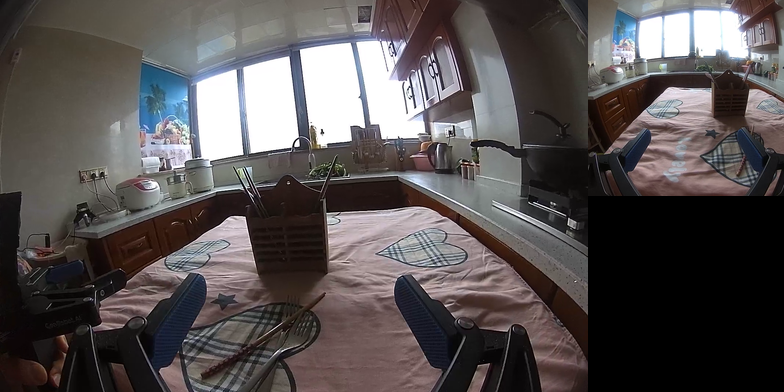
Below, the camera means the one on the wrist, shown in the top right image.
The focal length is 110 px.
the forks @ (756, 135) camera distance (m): 0.266
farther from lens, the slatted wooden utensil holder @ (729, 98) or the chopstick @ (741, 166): slatted wooden utensil holder
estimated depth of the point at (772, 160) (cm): 4.3
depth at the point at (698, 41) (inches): 81.3
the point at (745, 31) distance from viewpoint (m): 1.428
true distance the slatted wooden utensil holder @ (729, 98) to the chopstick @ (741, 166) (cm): 25.6
